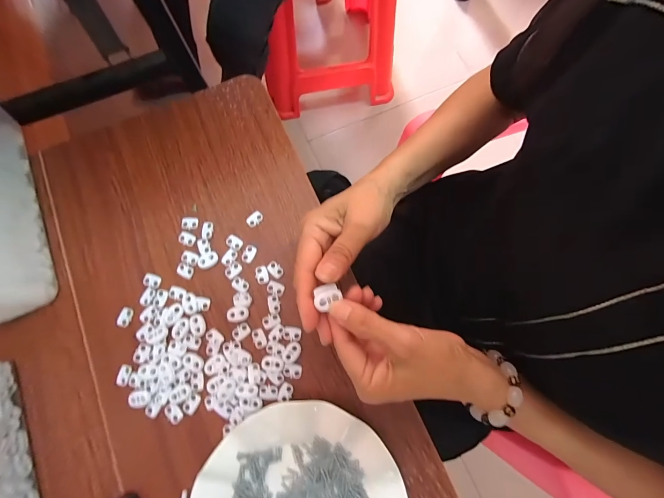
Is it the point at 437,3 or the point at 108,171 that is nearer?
the point at 108,171

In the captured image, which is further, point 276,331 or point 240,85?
point 240,85

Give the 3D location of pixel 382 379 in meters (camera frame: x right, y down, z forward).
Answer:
(0.037, 0.096, 0.228)

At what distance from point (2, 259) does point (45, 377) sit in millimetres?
130

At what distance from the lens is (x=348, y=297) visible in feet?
0.810

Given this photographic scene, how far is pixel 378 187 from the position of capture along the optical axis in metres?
0.272

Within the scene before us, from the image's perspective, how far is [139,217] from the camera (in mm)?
365

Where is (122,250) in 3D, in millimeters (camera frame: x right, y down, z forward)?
(-239, 2, 353)

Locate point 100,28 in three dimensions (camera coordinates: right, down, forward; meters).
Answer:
(-0.303, -0.289, 0.405)

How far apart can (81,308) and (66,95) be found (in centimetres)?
32.4

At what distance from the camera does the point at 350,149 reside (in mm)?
979

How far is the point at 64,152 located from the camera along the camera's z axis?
386 millimetres

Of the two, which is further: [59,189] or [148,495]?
[59,189]

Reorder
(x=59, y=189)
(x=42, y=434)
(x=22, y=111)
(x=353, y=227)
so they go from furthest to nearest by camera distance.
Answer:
(x=22, y=111)
(x=59, y=189)
(x=42, y=434)
(x=353, y=227)

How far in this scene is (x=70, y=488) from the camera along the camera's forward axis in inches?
11.76

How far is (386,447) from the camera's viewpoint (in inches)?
11.10

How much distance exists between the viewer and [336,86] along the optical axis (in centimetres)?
89.9

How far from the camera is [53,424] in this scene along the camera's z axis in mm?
316

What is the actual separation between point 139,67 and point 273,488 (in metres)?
0.560

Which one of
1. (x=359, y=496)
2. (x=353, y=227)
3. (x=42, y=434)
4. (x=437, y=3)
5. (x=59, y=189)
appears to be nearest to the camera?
(x=353, y=227)

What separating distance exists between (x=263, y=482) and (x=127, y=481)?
13.4 centimetres

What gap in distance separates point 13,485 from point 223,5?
702 mm

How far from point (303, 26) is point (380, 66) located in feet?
1.447
